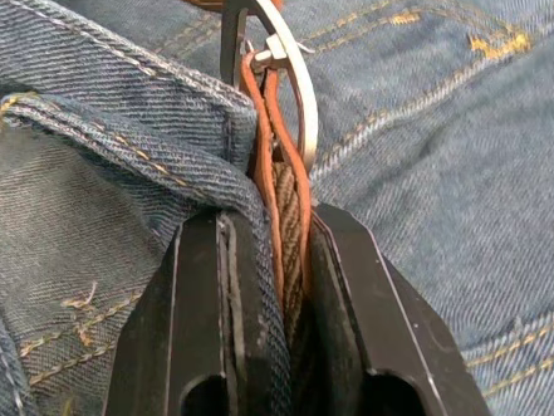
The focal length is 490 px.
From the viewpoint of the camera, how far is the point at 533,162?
5.34 inches

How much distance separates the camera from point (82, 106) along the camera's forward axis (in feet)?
0.282

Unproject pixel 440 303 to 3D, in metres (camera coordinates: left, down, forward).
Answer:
(-0.037, 0.021, 0.116)

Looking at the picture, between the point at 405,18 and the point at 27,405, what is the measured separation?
0.499 feet

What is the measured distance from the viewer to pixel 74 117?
0.082 m

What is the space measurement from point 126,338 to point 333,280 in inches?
1.12

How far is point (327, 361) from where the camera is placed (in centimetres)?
6.9

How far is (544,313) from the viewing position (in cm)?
11.7

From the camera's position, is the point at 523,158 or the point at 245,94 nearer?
the point at 245,94

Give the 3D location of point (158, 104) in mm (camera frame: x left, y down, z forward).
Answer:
(21, -18, 85)

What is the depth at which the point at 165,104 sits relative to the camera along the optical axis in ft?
0.278

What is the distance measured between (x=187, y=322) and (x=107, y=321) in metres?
0.047

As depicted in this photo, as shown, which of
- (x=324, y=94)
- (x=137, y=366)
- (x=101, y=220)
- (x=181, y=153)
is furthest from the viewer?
(x=324, y=94)

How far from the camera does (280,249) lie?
0.252 feet

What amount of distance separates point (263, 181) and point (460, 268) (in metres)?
0.062

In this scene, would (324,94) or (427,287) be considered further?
(324,94)

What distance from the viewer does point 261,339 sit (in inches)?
2.44
